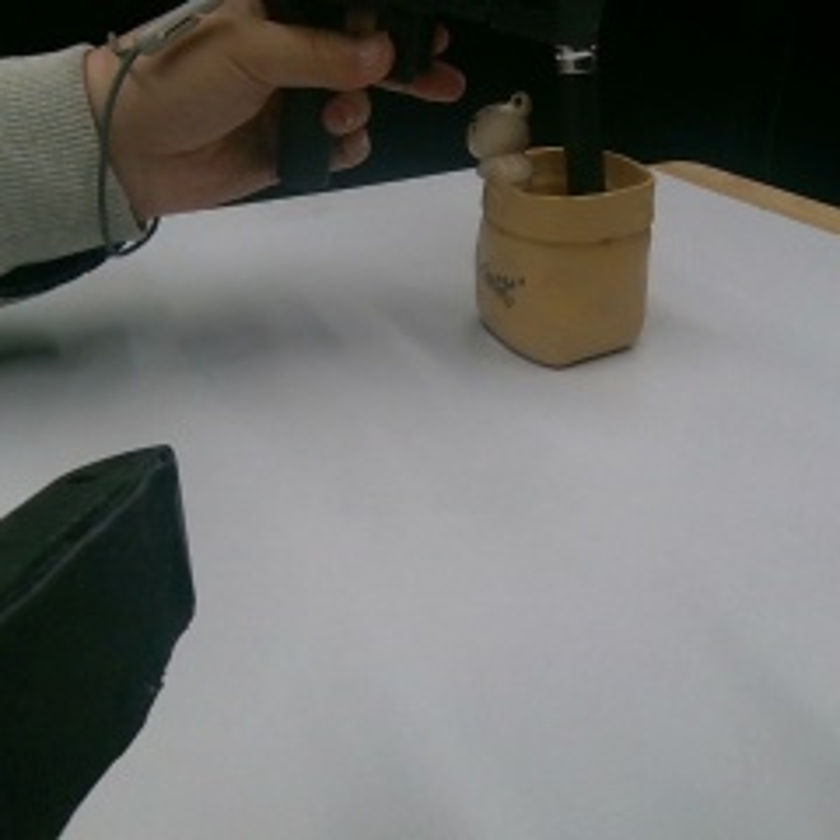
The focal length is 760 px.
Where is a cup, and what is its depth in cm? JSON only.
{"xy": [565, 243], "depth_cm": 30.8}
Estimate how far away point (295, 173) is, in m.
0.34
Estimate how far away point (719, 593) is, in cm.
22.4
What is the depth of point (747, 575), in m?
0.23
